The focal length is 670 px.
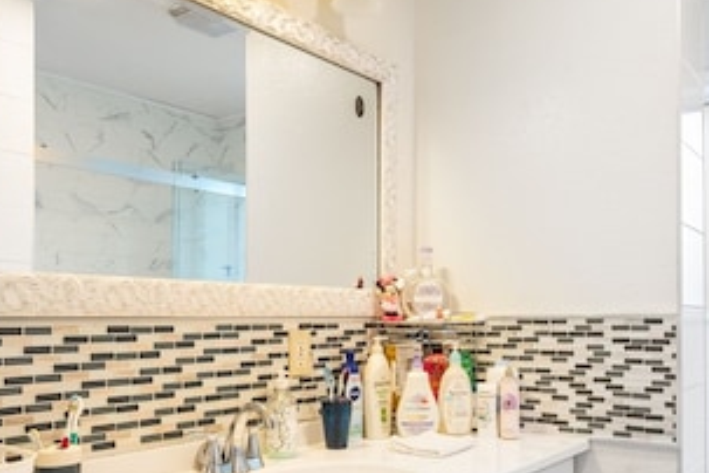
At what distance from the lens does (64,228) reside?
4.23 ft

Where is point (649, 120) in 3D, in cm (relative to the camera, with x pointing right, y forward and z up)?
(74, 165, 28)

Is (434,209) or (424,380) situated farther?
(434,209)

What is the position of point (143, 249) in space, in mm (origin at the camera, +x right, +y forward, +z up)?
(-418, 1403, -34)

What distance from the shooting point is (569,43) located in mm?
1818

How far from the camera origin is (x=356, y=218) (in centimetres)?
190

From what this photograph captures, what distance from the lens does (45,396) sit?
121 cm

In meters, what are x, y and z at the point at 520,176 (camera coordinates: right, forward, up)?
(0.47, 1.87, 0.16)

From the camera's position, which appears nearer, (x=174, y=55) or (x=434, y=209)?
(x=174, y=55)

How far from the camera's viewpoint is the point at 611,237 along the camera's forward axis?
1674mm

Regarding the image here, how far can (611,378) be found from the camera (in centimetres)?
161

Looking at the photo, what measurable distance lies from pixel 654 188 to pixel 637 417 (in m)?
0.57

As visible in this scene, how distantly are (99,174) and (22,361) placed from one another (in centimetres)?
38

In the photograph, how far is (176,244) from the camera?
1.46 m

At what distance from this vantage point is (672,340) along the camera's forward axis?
5.04 ft

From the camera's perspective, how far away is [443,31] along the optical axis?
2.09m

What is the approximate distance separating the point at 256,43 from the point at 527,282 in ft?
3.03

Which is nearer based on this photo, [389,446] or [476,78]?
[389,446]

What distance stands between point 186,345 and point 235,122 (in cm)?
53

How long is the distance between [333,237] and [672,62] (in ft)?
3.15

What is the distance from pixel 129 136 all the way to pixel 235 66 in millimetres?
331
